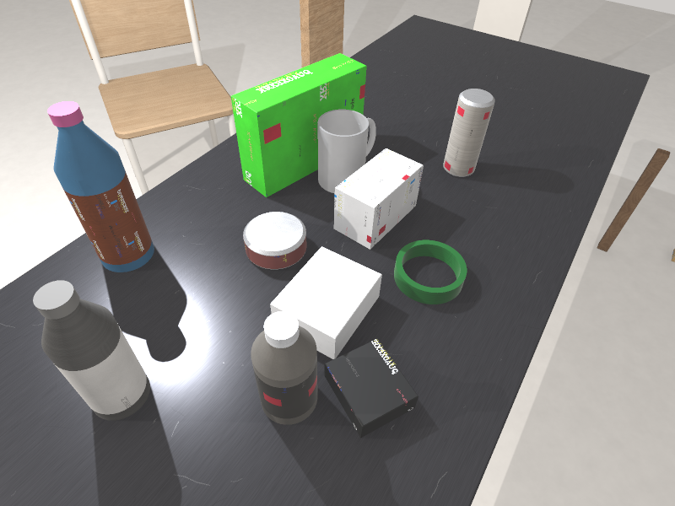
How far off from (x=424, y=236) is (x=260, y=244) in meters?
0.239

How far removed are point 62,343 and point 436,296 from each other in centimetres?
40.2

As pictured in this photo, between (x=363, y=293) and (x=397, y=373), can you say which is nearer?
(x=397, y=373)

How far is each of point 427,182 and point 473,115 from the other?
127mm

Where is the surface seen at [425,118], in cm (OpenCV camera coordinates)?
(17.1, -26.1, 89.9)

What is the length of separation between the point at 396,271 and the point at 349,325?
0.115 metres

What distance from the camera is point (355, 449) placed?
0.464 metres

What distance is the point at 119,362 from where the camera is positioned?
430mm

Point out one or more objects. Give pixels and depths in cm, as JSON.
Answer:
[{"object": "can", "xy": [275, 240], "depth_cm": 61.2}, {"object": "bottle", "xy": [285, 368], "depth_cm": 40.8}, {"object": "box", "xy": [376, 197], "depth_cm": 61.0}]

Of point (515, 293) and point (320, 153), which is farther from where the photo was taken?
point (320, 153)

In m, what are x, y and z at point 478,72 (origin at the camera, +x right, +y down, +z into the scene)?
(0.317, -0.404, 1.037)

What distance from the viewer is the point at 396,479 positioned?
0.445 m

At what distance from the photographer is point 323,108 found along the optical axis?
27.73 inches

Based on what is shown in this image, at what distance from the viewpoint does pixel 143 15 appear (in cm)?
173.3

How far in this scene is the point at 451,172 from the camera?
769 mm

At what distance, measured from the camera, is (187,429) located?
47.3 cm

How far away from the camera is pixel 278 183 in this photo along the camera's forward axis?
72.5 cm

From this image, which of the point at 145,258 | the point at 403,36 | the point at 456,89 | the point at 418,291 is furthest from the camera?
the point at 403,36
